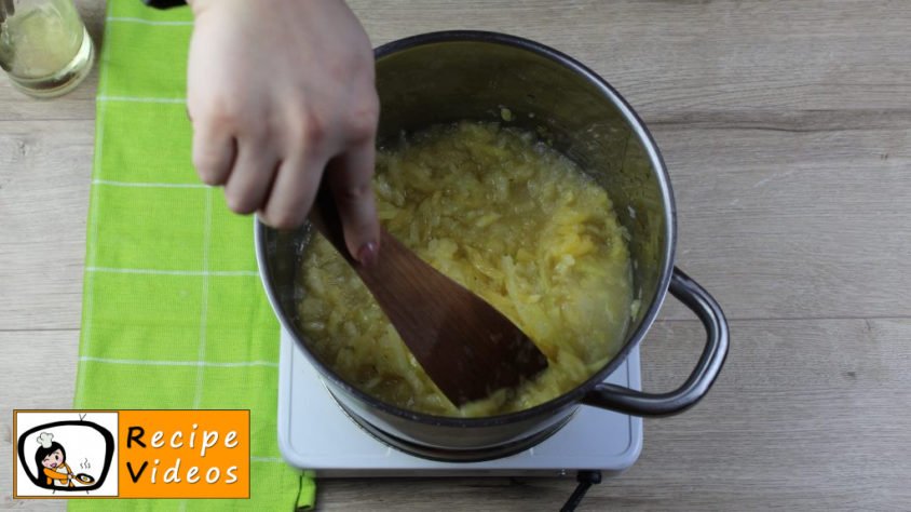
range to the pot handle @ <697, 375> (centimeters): 71.8
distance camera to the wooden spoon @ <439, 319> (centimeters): 75.3
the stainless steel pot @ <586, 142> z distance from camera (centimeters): 85.4
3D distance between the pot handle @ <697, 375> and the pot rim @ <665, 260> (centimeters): 6.6
